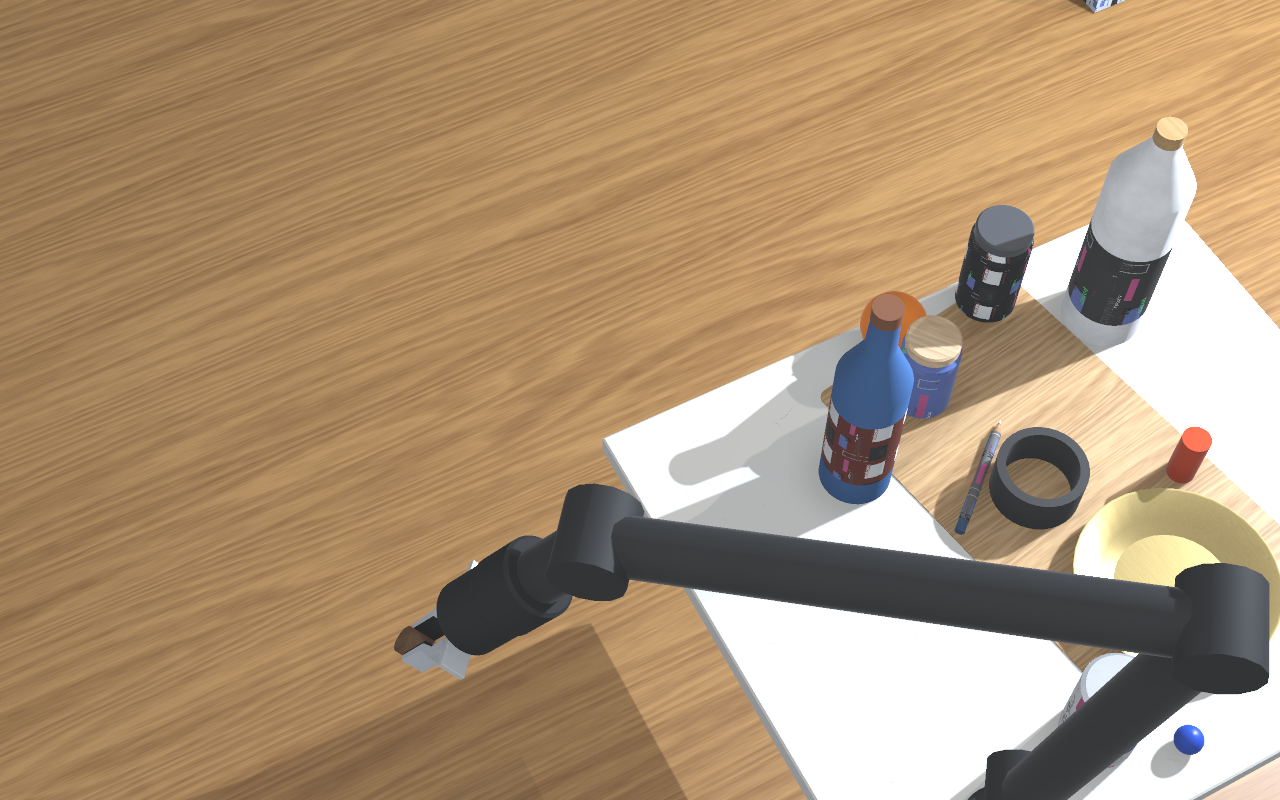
The marker at (978, 480) sits 1.8m from the camera.
The photo places the bottle at (1130, 237) at a depth of 1.7m.
As the crow flies, the marker at (978, 480) to the spot at (732, 779) is 0.8m.
Relative to the camera, the jar at (932, 363) sits at a depth of 1.8m.
The estimated depth of the spot at (1272, 620) from the camera is 1.7m.
Of the spot at (1152, 750) and the spot at (102, 616), the camera is closer to the spot at (1152, 750).
In this photo, of the spot at (732, 779) and the spot at (1177, 519), the more distant one is the spot at (732, 779).
